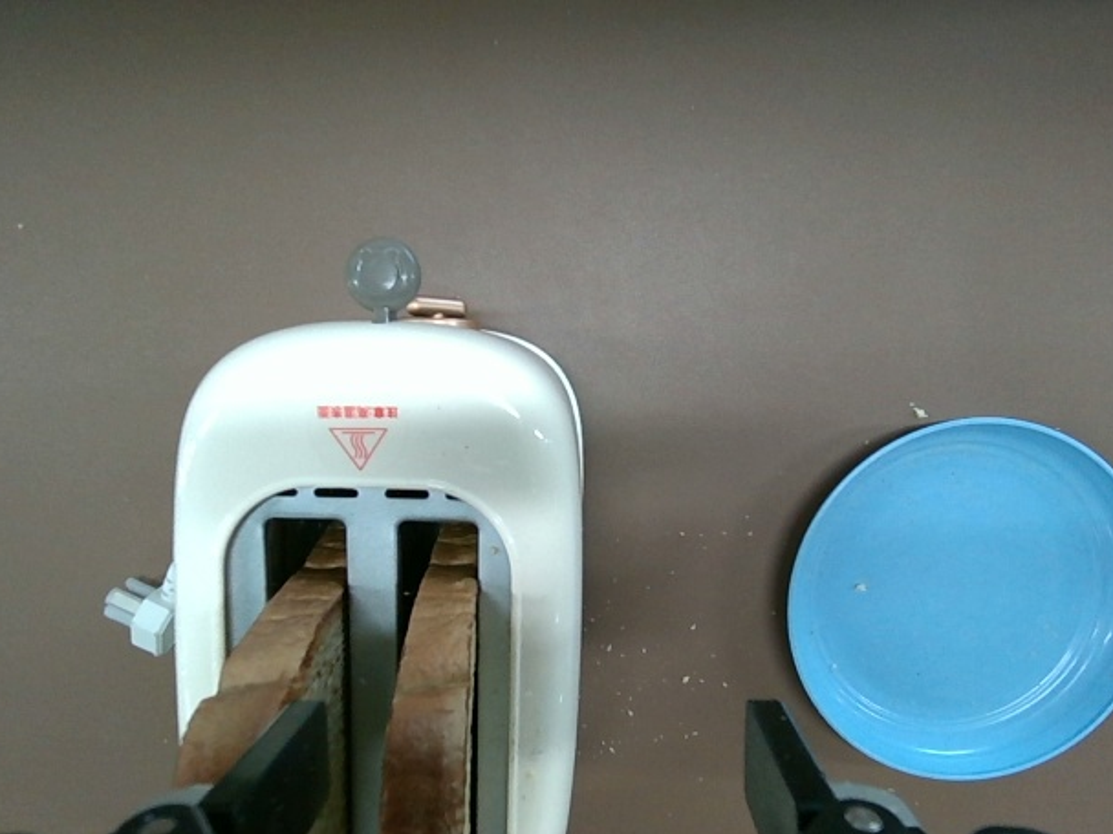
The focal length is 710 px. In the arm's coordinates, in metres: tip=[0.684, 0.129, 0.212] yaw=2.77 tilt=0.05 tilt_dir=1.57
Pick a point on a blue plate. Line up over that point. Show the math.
Blue plate: pixel (972, 595)
Where the gripper would land: (546, 618)
Offset right in the picture ≈ 0.229 m
Offset up in the picture ≈ -0.054 m (measured parallel to the ground, though from here the point appears above the landing spot)
Picture right, in the arm's axes = (cos(yaw), sin(yaw)) = (cos(2.77), sin(2.77)) = (-0.932, 0.363)
Picture up, in the arm's axes = (-sin(yaw), cos(yaw)) = (-0.363, -0.932)
Move = offset right × picture right + offset up × picture up = 0.229 × (-0.932, 0.363) + (-0.054) × (-0.363, -0.932) = (-0.194, 0.133) m
Goal = tip + move = (0.684, 0.129) + (-0.194, 0.133) = (0.490, 0.262) m
Length of the move = √((-0.194)² + 0.133²) = 0.235 m
Lined up already (within 0.02 m)? 0.235 ≥ 0.02, so no
